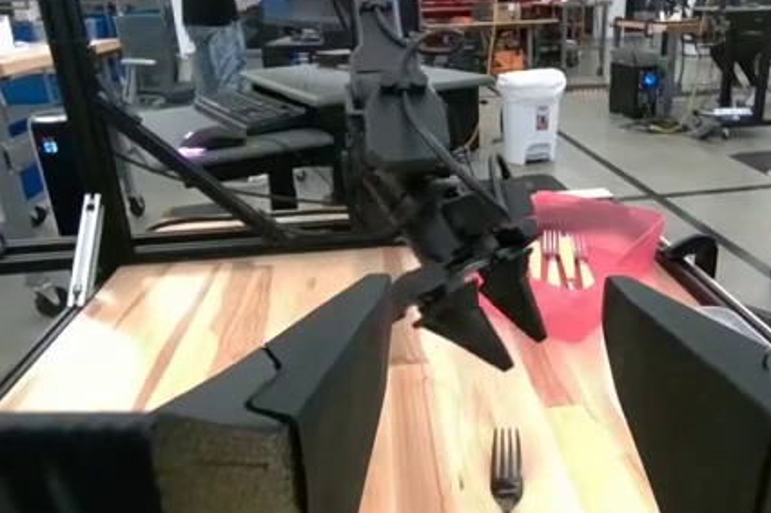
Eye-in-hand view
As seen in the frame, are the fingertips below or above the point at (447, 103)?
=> Below
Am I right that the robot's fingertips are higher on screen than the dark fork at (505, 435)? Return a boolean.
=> True
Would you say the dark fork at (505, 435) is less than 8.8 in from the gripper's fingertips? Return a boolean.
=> False
